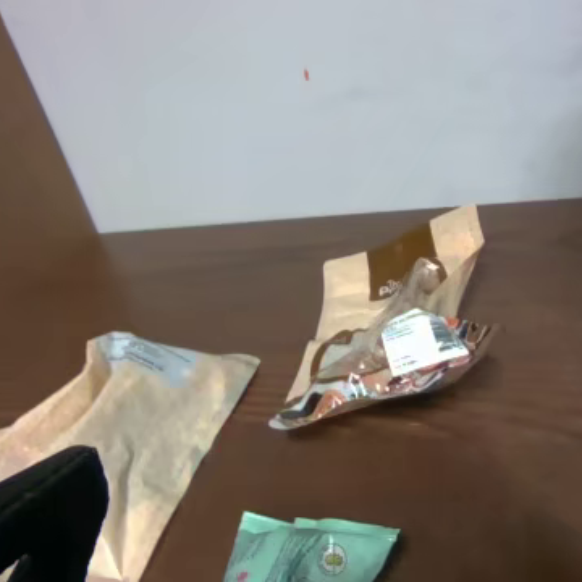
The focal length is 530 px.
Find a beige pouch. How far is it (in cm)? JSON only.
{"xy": [144, 406], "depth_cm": 34.8}
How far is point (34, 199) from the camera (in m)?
0.643
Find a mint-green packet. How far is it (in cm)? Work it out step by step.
Location: (309, 550)
Endpoints: (235, 547), (392, 547)
Apparent size = 392 - 235 = 157 px
Physical size: about 7.5 cm
Distance = focal length * physical size / apparent size = 530 * 7.5 / 157 = 25.3 cm
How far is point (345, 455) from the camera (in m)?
0.327
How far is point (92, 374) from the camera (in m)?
0.350
